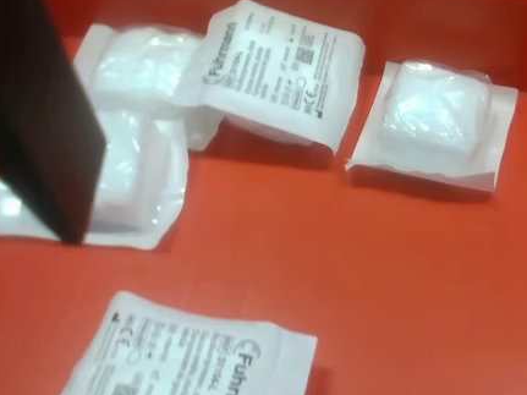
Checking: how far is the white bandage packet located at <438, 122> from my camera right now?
35.2cm.
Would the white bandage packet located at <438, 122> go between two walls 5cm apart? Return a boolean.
False
